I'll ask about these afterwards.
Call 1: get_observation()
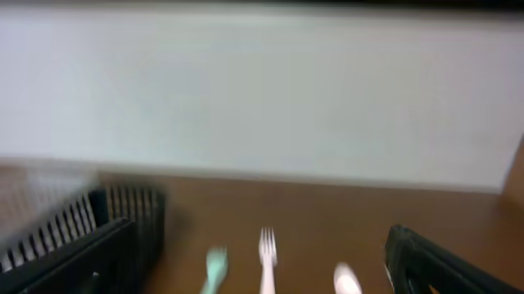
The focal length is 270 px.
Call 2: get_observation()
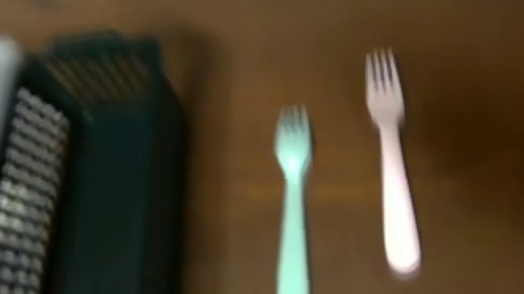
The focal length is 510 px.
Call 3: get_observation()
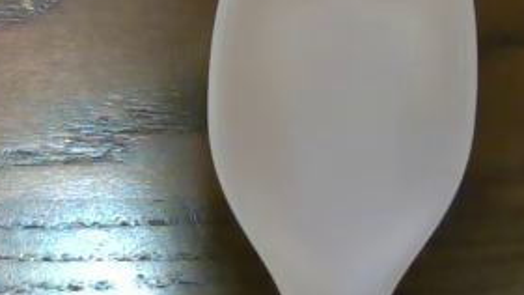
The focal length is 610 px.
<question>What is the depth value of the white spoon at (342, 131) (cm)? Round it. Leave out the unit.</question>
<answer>8</answer>
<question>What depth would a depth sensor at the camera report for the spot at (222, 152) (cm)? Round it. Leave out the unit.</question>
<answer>8</answer>
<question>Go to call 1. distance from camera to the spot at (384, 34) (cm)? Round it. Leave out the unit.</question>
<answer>51</answer>
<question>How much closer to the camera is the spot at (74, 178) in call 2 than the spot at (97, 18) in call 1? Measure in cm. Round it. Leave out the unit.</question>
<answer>10</answer>
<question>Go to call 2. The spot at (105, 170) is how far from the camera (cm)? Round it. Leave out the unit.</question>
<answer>42</answer>
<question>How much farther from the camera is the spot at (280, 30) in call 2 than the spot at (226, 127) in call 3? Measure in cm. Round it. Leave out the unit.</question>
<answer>36</answer>
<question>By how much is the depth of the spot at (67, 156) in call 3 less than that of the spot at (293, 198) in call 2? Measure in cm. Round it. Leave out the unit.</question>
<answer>29</answer>
